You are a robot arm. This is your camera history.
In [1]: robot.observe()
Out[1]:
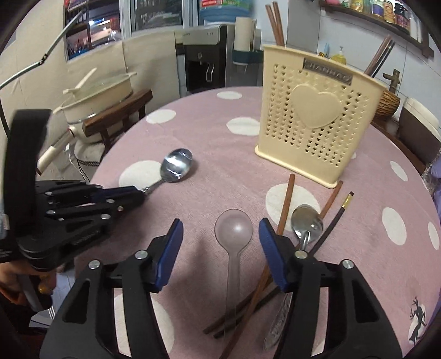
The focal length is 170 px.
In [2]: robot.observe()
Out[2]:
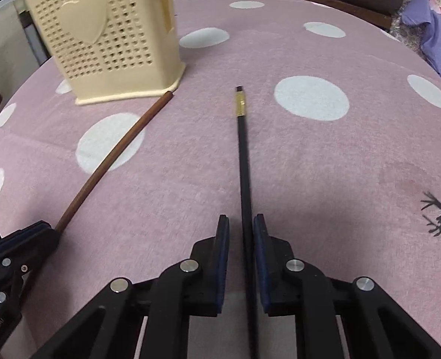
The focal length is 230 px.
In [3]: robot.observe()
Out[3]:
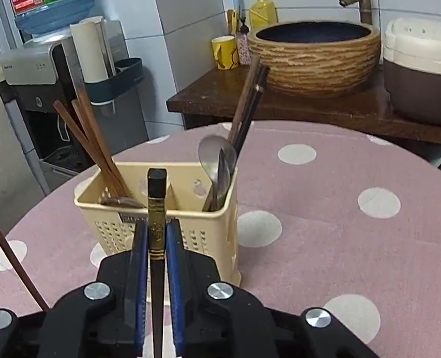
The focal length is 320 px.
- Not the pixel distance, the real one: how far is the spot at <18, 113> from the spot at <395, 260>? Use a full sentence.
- In the real scene, the spot at <18, 113> and the spot at <395, 260> are separated by 45.0 in, point to point.
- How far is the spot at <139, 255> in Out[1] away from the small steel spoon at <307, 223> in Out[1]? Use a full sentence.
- The Euclidean distance from the spot at <139, 255> in Out[1] to the small steel spoon at <307, 223> in Out[1] measures 6.0 in.
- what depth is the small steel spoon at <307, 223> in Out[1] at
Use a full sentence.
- The z-distance from the camera to the small steel spoon at <307, 223> in Out[1] is 6.0 in.
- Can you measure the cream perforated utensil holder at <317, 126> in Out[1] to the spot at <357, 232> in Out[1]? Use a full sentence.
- The 3D distance between the cream perforated utensil holder at <317, 126> in Out[1] and the spot at <357, 232> in Out[1] comes to 5.5 in.
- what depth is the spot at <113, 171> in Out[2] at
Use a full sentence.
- The range from the camera to the spot at <113, 171> in Out[2] is 6.5 in.
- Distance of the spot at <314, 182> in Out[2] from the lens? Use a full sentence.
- The z-distance from the camera to the spot at <314, 182> in Out[2] is 5.6 in.
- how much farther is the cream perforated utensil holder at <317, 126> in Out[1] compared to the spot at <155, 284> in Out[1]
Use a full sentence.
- Behind the spot at <155, 284> in Out[1], at a greater camera distance, sits the cream perforated utensil holder at <317, 126> in Out[1], by 4.0 in.
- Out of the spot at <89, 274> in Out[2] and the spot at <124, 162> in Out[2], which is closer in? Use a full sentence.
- When the spot at <89, 274> in Out[2] and the spot at <124, 162> in Out[2] are compared by distance to the camera, the closer is the spot at <89, 274> in Out[2].
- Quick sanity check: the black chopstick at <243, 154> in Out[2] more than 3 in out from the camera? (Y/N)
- Y.
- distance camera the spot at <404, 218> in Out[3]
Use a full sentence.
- The estimated depth of the spot at <404, 218> in Out[3] from the camera is 15.8 in.
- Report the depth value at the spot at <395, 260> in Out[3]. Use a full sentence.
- The spot at <395, 260> in Out[3] is at a depth of 13.8 in.
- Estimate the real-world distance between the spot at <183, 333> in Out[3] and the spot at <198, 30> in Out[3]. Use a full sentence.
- The distance of the spot at <183, 333> in Out[3] from the spot at <198, 30> in Out[3] is about 41.5 in.
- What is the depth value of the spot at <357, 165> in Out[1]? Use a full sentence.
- The z-distance from the camera to the spot at <357, 165> in Out[1] is 9.3 in.
